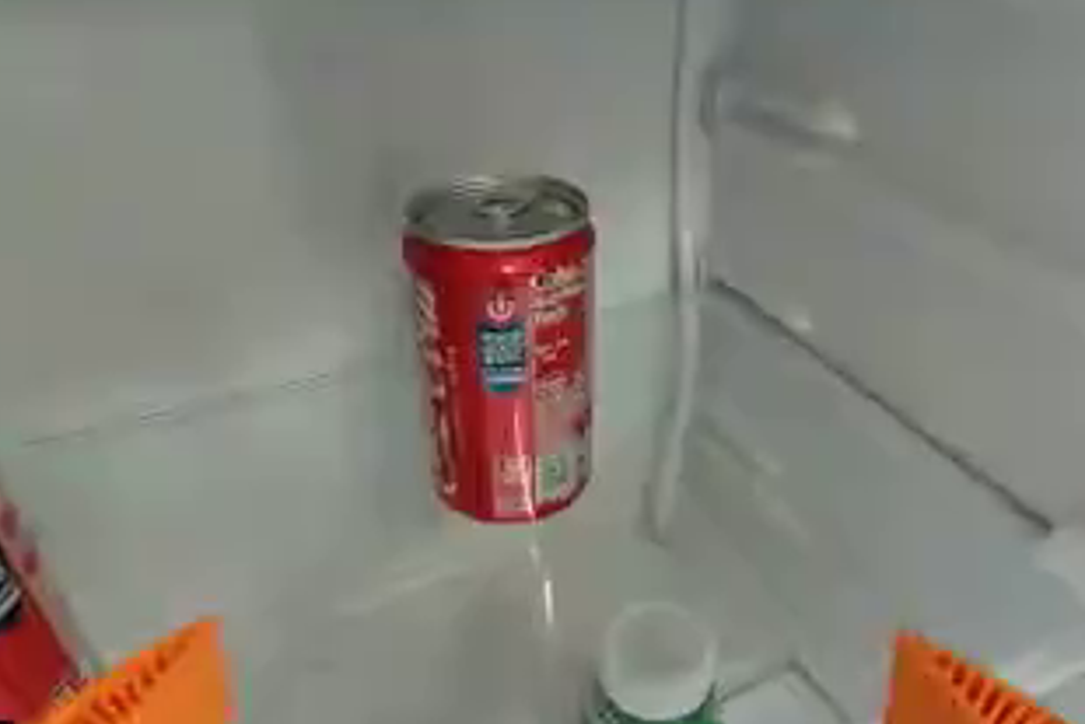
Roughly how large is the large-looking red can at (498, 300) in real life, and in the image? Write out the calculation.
True size: about 10.8 cm
Opposite edges: (498, 180), (498, 519)
Size in the image = 519 - 180 = 339 px
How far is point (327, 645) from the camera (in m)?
0.442
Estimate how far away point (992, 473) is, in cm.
30.2
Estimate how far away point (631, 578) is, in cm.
49.0
